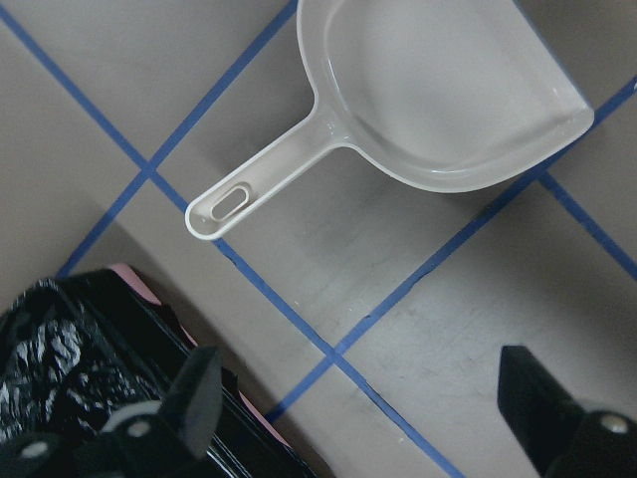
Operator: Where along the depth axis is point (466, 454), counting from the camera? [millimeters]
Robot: 429 millimeters
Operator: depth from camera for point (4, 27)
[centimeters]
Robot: 41.8 centimeters
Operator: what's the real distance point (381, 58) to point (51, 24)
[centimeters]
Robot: 29.5 centimeters
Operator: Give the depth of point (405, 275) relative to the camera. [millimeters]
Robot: 406 millimeters
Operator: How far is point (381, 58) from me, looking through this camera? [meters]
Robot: 0.375 meters
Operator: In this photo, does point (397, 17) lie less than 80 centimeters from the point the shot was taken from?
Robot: yes
